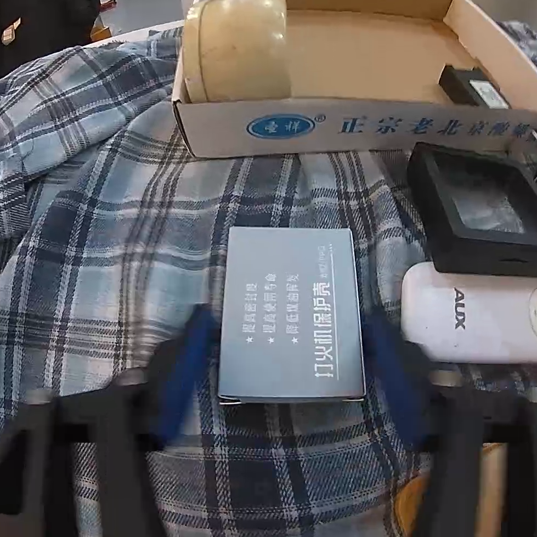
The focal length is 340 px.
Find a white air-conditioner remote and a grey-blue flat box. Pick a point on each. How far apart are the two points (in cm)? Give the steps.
White air-conditioner remote: pixel (515, 321), depth ~ 10.8 cm
Grey-blue flat box: pixel (293, 313), depth ~ 10.8 cm
Offset across the image ~ 8.9 cm
Depth offset = 10.8 - 10.8 = 0.0 cm
Straight-line distance = sqrt(offset across the image**2 + depth offset**2) = sqrt(8.9**2 + 0.0**2) = 8.9 cm
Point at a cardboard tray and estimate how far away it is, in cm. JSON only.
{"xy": [345, 128], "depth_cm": 15.7}
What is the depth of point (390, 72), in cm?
21.5
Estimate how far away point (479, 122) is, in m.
0.158
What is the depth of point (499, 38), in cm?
20.4
